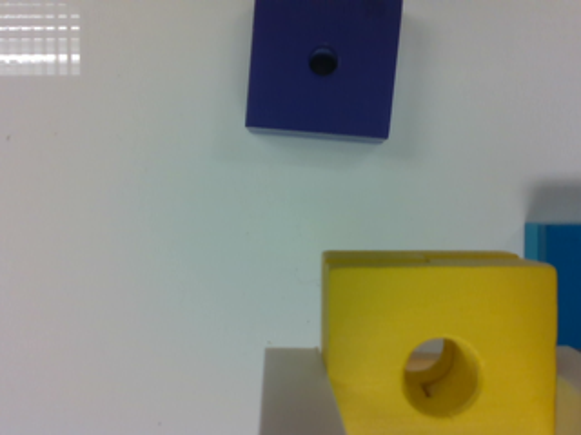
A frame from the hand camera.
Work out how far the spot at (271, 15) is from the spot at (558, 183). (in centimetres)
19.6 cm.
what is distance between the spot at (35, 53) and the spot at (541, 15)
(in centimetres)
30.0 cm.
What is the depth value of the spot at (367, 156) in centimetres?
33.6 cm.
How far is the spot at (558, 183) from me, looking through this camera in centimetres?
33.7 cm.
